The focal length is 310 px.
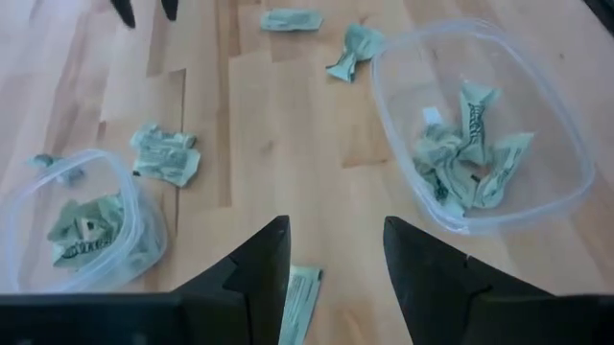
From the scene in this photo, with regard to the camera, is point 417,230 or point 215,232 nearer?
point 417,230

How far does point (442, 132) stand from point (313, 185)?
98 mm

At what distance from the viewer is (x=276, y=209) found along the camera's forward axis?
22.8 cm

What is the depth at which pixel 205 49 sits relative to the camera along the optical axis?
31.2 centimetres

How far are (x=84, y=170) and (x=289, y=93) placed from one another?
193 millimetres

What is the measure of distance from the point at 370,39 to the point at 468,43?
0.083 metres

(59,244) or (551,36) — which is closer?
(59,244)

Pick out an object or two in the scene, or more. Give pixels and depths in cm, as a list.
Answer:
- single sachet (299,294): 19.7 cm

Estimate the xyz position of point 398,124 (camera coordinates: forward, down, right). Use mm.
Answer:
(242, -40, 69)

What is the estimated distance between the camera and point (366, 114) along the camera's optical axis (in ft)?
0.821

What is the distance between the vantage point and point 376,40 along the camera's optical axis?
27.5 centimetres

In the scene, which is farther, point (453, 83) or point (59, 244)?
point (453, 83)

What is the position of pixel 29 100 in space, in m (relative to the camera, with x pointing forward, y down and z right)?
(0.323, -0.079, -0.295)

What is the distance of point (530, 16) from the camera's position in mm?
267

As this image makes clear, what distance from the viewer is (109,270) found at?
176mm

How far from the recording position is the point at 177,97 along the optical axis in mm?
291

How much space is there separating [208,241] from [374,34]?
224mm

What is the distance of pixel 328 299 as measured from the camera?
0.197 m
